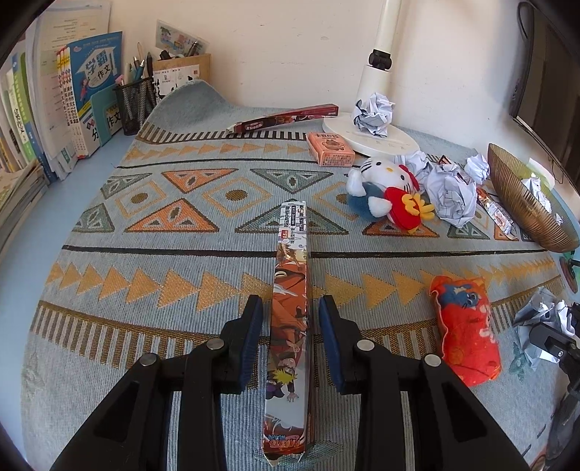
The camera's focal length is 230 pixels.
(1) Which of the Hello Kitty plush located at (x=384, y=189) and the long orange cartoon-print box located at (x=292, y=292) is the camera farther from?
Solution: the Hello Kitty plush
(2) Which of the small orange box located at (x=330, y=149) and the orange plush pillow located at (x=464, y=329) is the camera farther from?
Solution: the small orange box
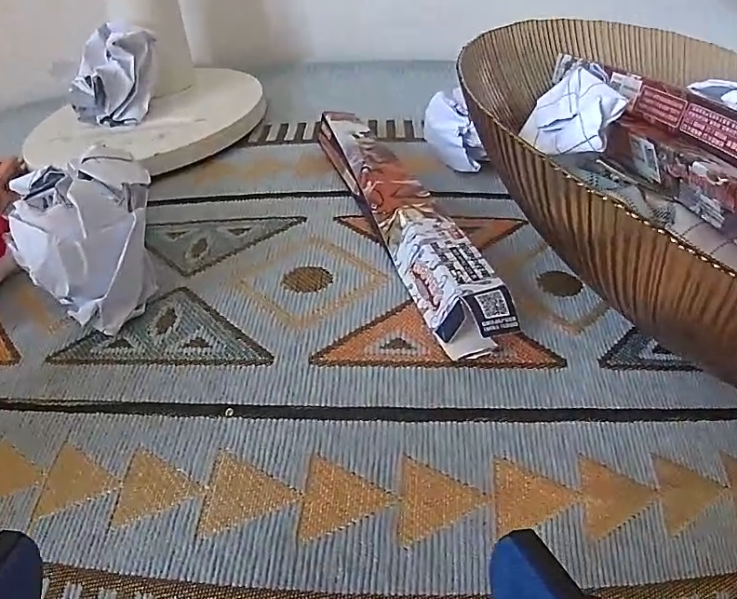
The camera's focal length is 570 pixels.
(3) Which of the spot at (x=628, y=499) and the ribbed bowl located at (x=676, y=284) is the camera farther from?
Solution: the spot at (x=628, y=499)
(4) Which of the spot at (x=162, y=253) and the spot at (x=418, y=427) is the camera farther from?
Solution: the spot at (x=162, y=253)
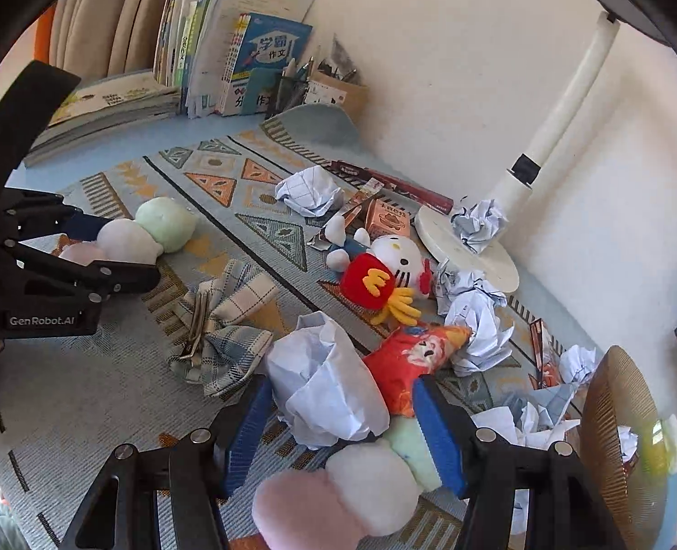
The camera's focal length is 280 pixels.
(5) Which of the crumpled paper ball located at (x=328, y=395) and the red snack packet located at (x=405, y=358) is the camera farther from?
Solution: the red snack packet
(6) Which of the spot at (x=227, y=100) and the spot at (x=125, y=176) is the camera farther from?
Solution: the spot at (x=227, y=100)
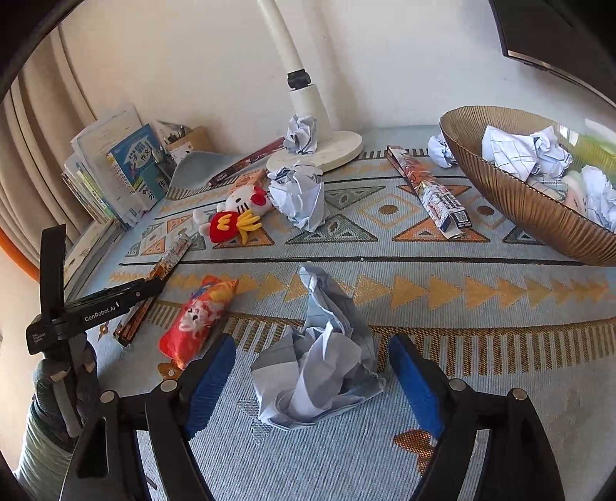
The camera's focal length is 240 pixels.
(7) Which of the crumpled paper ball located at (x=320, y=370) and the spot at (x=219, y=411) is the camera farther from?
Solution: the spot at (x=219, y=411)
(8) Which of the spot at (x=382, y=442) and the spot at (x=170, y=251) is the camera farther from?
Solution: the spot at (x=170, y=251)
